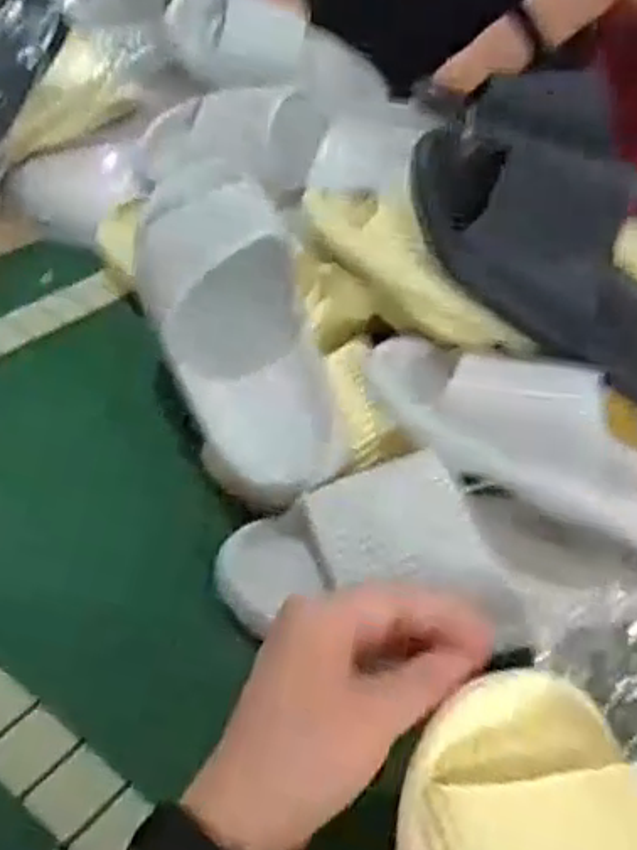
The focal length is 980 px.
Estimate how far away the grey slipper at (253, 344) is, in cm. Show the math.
Edge pixels: (196, 192), (276, 508)
Real size parallel to the image plane ≈ 21.5 cm
Size in pixels = √((276 − 196)² + (508 − 192)²) = 326 px
Distance = focal length × real size / size in pixels = 980 × 21.5 / 326 = 64.6 cm
